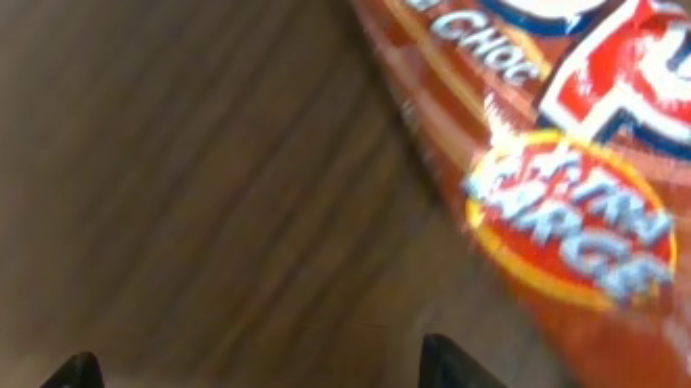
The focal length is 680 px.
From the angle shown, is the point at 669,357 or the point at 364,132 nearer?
the point at 669,357

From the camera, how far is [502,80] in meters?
0.10

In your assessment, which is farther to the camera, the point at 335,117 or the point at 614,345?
the point at 335,117

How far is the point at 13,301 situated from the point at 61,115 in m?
0.04

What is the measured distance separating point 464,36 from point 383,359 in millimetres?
64

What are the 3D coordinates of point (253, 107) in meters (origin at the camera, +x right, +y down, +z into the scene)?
(-0.019, -0.018, 0.138)

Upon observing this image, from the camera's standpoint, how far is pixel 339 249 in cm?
13.5

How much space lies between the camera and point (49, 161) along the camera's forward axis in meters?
0.14

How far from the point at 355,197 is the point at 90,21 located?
0.07m

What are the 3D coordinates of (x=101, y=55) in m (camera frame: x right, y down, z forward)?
(-0.053, -0.030, 0.140)

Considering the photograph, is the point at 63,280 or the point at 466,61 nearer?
the point at 466,61

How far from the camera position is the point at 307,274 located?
13.5 centimetres

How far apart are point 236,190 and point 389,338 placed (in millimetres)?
41

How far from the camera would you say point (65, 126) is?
5.47 inches

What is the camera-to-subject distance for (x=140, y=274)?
137 millimetres

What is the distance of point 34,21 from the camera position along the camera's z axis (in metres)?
0.14

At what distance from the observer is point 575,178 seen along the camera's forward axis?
0.10 m

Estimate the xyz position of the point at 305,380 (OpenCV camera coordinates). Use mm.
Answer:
(-8, 36, 134)

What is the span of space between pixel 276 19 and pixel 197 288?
0.189 ft

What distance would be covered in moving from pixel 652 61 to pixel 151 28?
0.09 meters

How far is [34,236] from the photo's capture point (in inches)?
5.44
